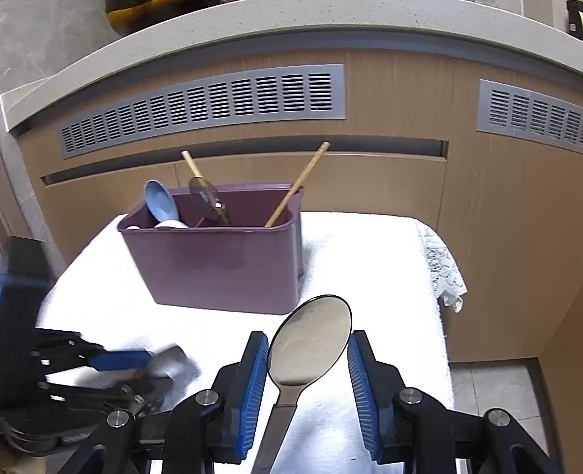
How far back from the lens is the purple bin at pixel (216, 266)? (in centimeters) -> 27.6 cm
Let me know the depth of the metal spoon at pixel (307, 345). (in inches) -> 4.5 in
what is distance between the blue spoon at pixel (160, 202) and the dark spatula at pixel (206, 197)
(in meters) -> 0.065 m
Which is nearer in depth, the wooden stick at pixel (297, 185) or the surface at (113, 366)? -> the surface at (113, 366)
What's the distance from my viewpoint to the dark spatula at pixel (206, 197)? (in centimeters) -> 30.7 cm
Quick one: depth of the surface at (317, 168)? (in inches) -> 17.6 in
